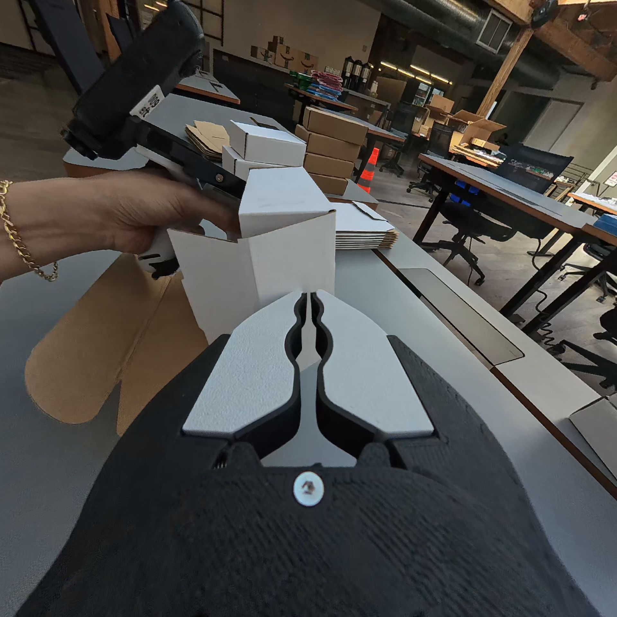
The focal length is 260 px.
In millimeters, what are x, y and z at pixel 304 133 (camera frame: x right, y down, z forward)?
(-10, -443, 657)

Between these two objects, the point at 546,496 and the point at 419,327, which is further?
the point at 419,327

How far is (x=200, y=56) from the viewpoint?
0.203 meters

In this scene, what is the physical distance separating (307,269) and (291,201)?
1.61 inches

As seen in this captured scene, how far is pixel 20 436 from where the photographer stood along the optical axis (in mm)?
193

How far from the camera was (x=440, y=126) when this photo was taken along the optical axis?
3.844 meters

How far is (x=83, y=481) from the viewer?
18.4 cm

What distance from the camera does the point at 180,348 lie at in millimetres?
196

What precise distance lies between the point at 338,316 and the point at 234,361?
44 mm

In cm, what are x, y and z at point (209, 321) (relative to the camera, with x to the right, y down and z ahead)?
(-6.0, 0.8, 15.6)

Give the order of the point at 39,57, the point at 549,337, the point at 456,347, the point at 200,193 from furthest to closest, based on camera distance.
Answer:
the point at 39,57 > the point at 549,337 > the point at 456,347 > the point at 200,193

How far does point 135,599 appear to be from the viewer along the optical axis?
0.124 feet

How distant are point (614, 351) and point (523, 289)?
1217mm

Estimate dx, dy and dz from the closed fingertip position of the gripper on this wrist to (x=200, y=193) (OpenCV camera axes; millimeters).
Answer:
(-92, -90, 74)

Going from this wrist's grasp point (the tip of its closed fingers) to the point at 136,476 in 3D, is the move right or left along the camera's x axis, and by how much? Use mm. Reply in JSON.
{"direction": "left", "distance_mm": 37}

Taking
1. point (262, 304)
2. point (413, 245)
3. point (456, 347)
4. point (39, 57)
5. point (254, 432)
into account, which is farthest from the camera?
point (39, 57)

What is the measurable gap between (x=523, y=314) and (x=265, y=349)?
8.912 feet

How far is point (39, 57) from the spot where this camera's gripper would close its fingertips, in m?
8.157

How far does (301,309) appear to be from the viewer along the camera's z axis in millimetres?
117

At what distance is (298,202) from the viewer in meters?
0.142

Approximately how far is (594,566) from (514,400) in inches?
6.46

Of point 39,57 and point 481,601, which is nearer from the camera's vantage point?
point 481,601

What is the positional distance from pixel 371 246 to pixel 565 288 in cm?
350.5

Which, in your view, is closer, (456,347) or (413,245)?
(456,347)

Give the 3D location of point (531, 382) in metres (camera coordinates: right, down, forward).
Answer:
(0.336, 0.112, 0.391)

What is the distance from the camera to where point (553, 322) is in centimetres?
217.1

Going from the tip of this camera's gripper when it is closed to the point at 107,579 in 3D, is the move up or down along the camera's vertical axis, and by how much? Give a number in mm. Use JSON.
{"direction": "down", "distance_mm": 49}
